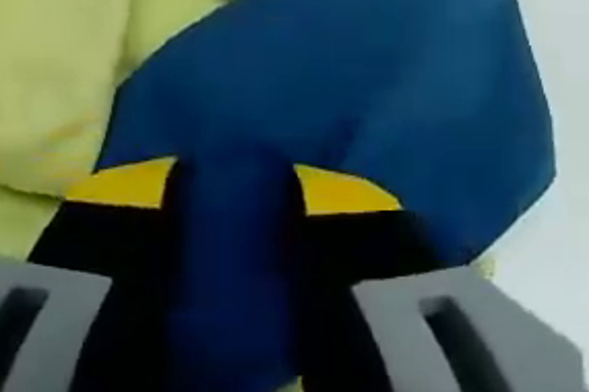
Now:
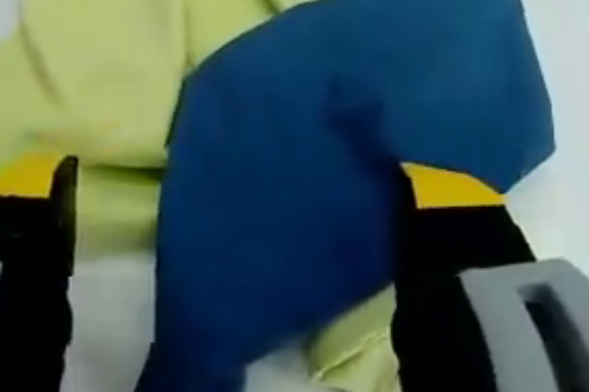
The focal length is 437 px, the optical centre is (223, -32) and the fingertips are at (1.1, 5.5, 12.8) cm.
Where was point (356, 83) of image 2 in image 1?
[322, 82]
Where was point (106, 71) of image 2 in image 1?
[36, 73]
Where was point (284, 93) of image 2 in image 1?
[238, 97]
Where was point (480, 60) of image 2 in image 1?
[466, 52]
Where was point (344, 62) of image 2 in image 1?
[308, 56]
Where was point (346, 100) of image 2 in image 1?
[310, 102]
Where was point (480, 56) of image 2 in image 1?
[466, 47]
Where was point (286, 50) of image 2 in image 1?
[240, 43]
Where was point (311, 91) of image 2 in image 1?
[269, 93]
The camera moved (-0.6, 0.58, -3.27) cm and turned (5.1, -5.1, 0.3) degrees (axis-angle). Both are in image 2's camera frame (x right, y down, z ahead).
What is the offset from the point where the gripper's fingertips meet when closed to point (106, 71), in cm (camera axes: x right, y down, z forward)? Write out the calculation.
Same point in image 1: (36, 73)
Lens distortion: significant, but it mostly cancels in the depth
Corrected for the turn = (36, 73) rotated by (-5.1, 5.1, -0.3) degrees = (77, 112)
Shift in y = 112 - 71 = 41 px
Pixels from centre = 112 - (-32) = 144 px
Depth = (focal length · move down - pixels from centre · move ahead) / shift = (437 · 0.58 - 144 · (-3.27)) / 41 = (253.46 - (-470.88)) / 41 = 724.34 / 41 = 17.7 cm
Right of the camera ≈ -5.0 cm
Down from the camera ≈ 4.4 cm
From the fingertips = (right, down, depth) - fingertips = (-5.0, 4.4, 17.7) - (1.1, 5.5, 12.8) = (-6.1, -1.1, 4.9) cm
Between the fingers? no
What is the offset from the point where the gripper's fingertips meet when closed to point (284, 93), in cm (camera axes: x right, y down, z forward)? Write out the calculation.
Same point in image 1: (238, 97)
Lens distortion: small
Corrected for the turn = (238, 97) rotated by (-5.1, 5.1, -0.3) degrees = (279, 142)
Shift in y = 142 - 93 = 49 px
Pixels from centre = 142 - (-32) = 174 px
Depth = (focal length · move down - pixels from centre · move ahead) / shift = (437 · 0.58 - 174 · (-3.27)) / 49 = (253.46 - (-568.98)) / 49 = 822.44 / 49 = 16.8 cm
Right of the camera ≈ 2.4 cm
Down from the camera ≈ 5.0 cm
From the fingertips = (right, down, depth) - fingertips = (2.4, 5.0, 16.8) - (1.1, 5.5, 12.8) = (1.3, -0.5, 4.0) cm
Between the fingers? no
